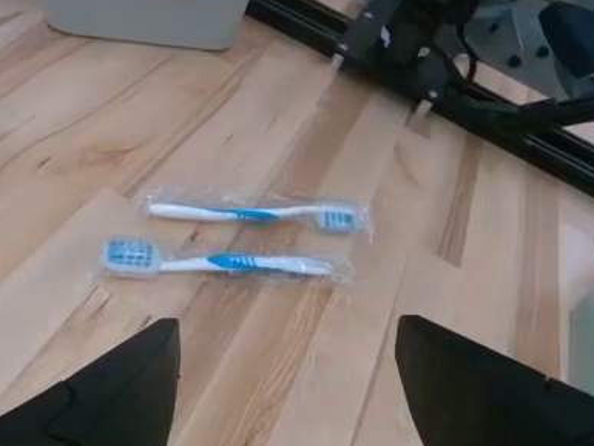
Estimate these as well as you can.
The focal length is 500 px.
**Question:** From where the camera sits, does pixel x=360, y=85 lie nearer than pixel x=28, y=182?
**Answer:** No

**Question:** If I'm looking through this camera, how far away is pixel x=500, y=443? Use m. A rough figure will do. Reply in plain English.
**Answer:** From where the picture was taken, pixel x=500, y=443 is about 0.07 m away.

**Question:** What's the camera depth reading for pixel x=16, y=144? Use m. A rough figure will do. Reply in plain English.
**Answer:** Pixel x=16, y=144 lies at roughly 0.34 m from the camera.

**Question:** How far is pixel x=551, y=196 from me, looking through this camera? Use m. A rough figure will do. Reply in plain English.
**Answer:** Looking through the camera, pixel x=551, y=196 is about 0.54 m away.

